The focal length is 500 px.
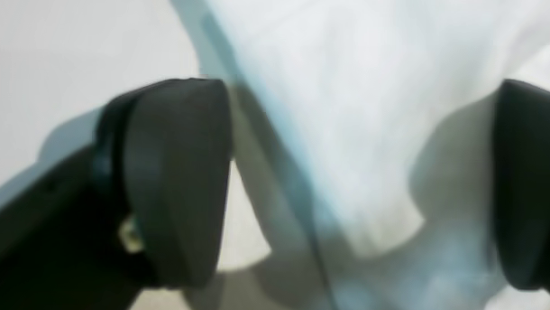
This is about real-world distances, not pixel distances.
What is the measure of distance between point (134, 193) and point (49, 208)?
1.0cm

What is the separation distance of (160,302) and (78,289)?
5.8 cm

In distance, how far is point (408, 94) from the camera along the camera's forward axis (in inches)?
4.73

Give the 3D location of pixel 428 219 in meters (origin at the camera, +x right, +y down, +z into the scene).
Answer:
(0.039, 0.016, 0.122)

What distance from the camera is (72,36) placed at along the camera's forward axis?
0.130 metres

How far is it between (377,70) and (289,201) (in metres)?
0.047

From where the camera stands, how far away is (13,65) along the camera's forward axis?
0.126 metres

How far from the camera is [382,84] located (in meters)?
0.121

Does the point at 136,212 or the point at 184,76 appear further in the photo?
the point at 184,76

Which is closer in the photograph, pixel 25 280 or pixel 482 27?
pixel 25 280

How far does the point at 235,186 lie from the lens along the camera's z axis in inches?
5.53

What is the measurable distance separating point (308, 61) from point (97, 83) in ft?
0.168

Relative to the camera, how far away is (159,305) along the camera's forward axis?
133 mm

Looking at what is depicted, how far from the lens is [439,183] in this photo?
0.120 metres

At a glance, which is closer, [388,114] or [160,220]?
[160,220]

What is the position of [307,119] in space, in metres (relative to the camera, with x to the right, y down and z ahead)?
(0.008, -0.009, 0.121)

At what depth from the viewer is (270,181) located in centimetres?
14.4

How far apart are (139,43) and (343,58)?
0.169 feet

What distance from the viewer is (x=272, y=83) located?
12.2 centimetres

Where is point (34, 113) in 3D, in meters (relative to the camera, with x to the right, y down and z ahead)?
(-0.053, -0.010, 0.127)

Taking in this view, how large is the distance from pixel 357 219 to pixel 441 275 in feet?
0.089
